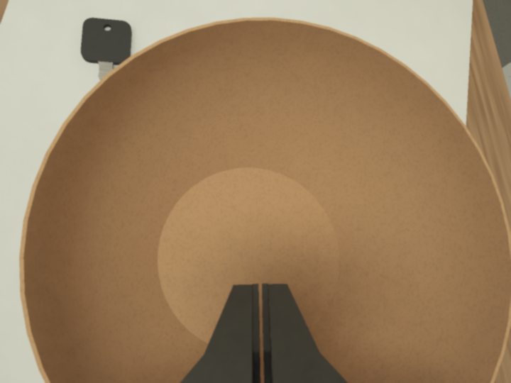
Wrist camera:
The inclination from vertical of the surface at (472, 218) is 11 deg.
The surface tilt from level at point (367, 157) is 59 deg.
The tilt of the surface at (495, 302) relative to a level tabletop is 86 deg.
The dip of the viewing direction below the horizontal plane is 74 deg.
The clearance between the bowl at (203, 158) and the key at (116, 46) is 1.9 inches.
